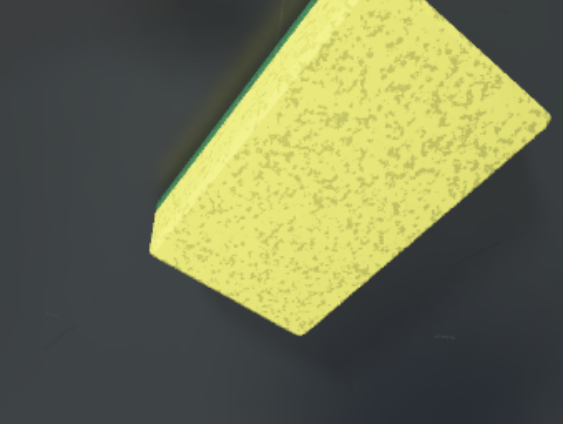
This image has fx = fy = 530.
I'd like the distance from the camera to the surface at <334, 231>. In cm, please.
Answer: 18.5 cm
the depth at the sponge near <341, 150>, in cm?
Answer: 17.0 cm
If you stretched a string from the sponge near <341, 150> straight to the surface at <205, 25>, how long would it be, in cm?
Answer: 6.0 cm
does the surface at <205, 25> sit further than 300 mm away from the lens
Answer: no
